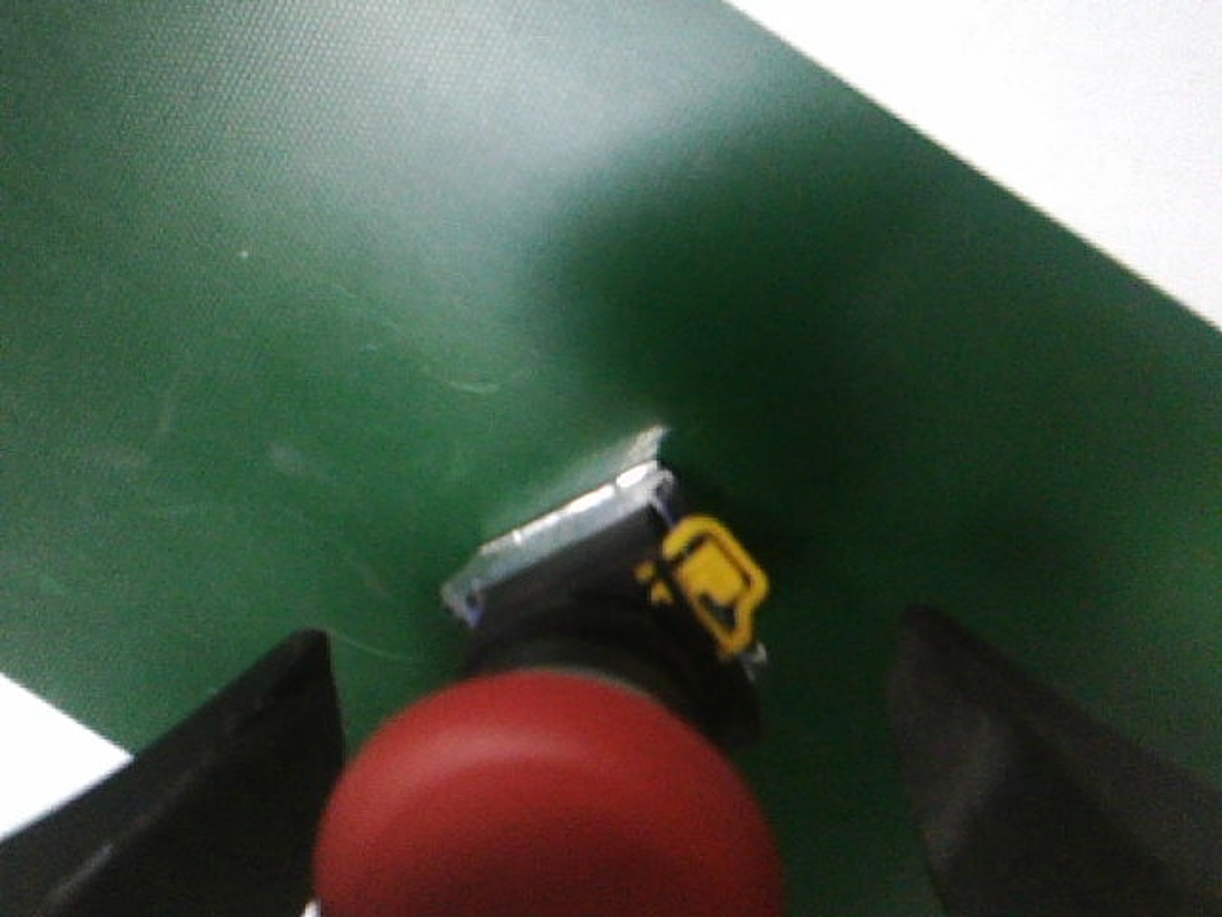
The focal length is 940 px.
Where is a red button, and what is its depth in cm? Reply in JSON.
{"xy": [527, 793], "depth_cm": 7.5}
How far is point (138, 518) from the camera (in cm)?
14.7
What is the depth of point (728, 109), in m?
0.129
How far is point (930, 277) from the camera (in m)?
0.133
